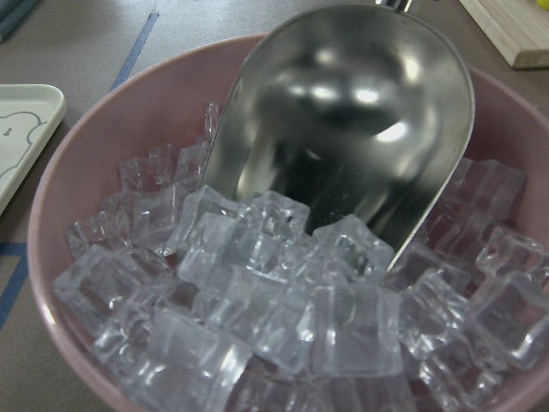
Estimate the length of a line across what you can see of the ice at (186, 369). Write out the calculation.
Actual size ≈ 3.0 cm
Opposite edges: (145, 350), (231, 390)
Size in pixels = √((231 - 145)² + (390 - 350)²) = 95 px
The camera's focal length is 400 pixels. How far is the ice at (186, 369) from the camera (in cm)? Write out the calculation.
Depth = focal length · actual size / size in pixels = 400 · 3.0 / 95 = 12.6 cm
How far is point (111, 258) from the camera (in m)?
0.161
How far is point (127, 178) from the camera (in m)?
0.204
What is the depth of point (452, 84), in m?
0.162
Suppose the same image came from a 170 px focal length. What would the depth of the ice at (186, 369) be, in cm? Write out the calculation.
Depth = focal length · actual size / size in pixels = 170 · 3.0 / 95 = 5.4 cm
